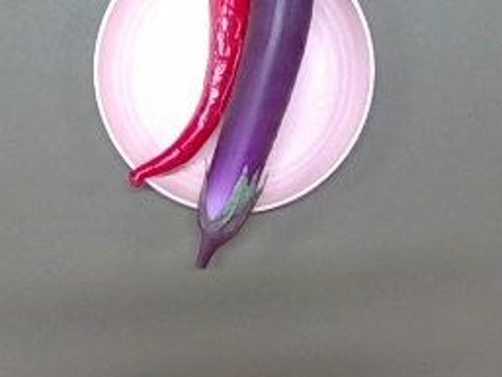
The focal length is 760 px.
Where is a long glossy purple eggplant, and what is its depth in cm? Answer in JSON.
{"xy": [254, 43], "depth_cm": 48.7}
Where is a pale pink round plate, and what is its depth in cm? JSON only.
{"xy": [129, 57], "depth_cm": 54.3}
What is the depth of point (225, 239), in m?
0.537
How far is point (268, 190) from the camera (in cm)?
55.1
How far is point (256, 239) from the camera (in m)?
0.575
